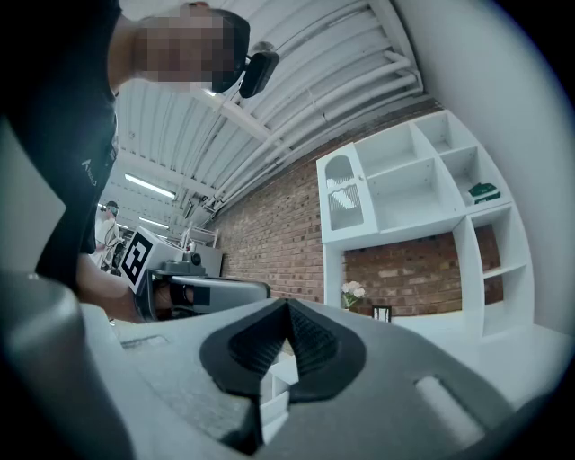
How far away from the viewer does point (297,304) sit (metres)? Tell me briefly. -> About 0.10 m from the camera.
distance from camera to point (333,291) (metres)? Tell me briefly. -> It's 0.73 m away.
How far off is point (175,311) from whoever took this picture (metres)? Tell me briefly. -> I'd estimate 0.11 m.
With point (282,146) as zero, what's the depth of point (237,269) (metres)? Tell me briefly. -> Around 0.43 m deeper.
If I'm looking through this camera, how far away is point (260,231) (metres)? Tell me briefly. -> Roughly 1.82 m from the viewpoint.
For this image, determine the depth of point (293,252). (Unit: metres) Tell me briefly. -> Depth: 1.34 m.
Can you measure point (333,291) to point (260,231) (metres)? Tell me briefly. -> I'd say 1.31 m.
